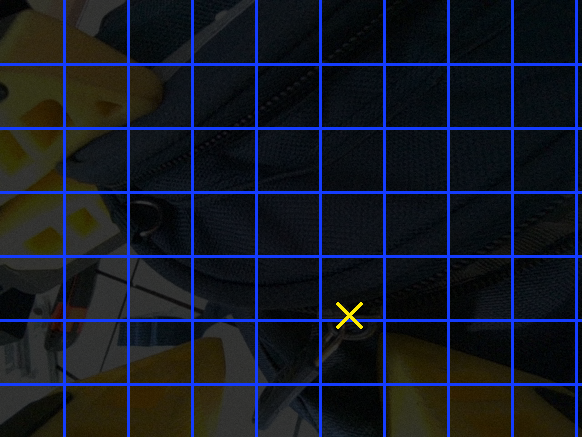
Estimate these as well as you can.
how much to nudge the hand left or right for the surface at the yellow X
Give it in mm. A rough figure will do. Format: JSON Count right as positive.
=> {"right_mm": 11}
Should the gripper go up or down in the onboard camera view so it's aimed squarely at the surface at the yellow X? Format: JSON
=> {"answer": "up"}
